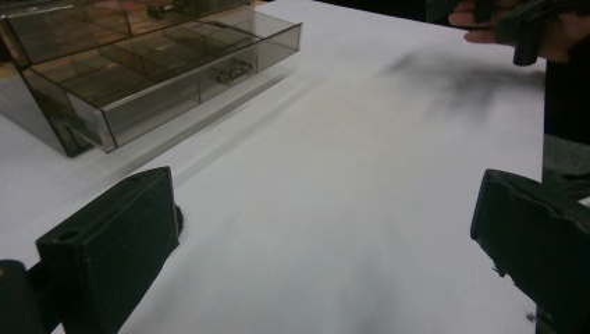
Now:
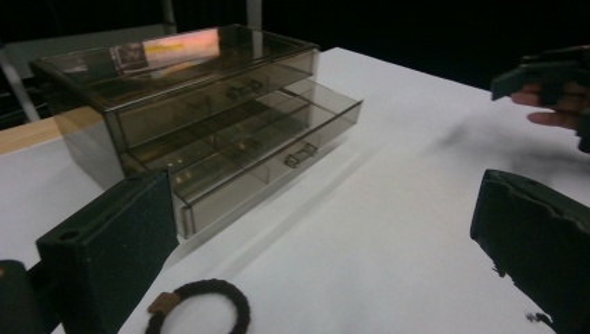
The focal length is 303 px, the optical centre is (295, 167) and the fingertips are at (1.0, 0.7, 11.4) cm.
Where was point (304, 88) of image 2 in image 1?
[242, 18]
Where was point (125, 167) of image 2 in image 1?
[34, 88]
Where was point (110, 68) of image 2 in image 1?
out of view
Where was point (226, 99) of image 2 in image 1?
[147, 17]
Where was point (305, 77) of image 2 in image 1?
[241, 5]
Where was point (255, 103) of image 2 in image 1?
[185, 27]
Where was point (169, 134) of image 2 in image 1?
[83, 52]
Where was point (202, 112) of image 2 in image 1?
[120, 30]
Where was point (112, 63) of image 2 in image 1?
out of view
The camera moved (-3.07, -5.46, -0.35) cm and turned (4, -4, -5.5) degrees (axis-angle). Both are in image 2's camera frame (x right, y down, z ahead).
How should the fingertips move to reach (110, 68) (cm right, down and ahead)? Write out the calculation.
Match in image 1: out of view, so can't triangulate
Estimated depth ≈ 25.5 cm
Right of the camera = (x − centre x) × depth / focal length = (110 − 295) × 25.5 / 303 = -15.6 cm
Down from the camera = (y − centre y) × depth / focal length = (68 − 167) × 25.5 / 303 = -8.3 cm
Offset = (right, down, depth) − fingertips = (-15.6, -8.3, 25.5) − (1.0, 0.7, 11.4) = (-16.6, -9.0, 14.1) cm
Between the fingers? no
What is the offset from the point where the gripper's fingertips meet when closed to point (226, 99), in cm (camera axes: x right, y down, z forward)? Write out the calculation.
Match in image 1: (147, 17)
Lens distortion: small
Without the rotation = (147, 17) rotated by (-4, 4, 5.5) degrees = (190, 35)
Shift in y = 35 − 99 = -64 px
Pixels from centre = 35 − 167 = -132 px
Depth = (focal length × move down − pixels from centre × move ahead) / shift = (303 × (-5.46) − (-132) × (-0.35)) / (-64) = (-1654.38 − 46.2) / (-64) = -1700.58 / (-64) = 26.6 cm
Right of the camera = (x − centre x) × depth / focal length = (226 − 295) × 26.6 / 303 = -6.1 cm
Down from the camera = (y − centre y) × depth / focal length = (99 − 167) × 26.6 / 303 = -6.0 cm
Offset = (right, down, depth) − fingertips = (-6.1, -6.0, 26.6) − (1.0, 0.7, 11.4) = (-7.1, -6.7, 15.2) cm
Between the fingers? no
